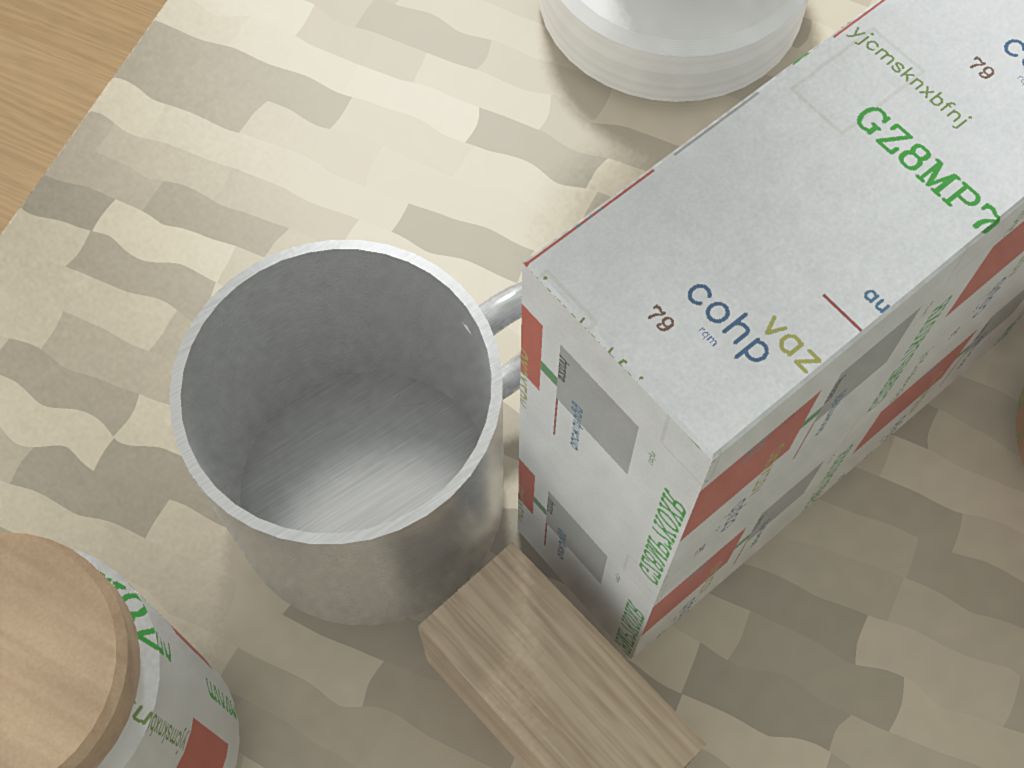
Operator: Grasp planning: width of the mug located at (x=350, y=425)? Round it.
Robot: 9 cm
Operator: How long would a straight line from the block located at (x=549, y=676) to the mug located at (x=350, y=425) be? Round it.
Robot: 12 cm
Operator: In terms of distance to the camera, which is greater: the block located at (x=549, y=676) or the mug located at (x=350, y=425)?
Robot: The mug
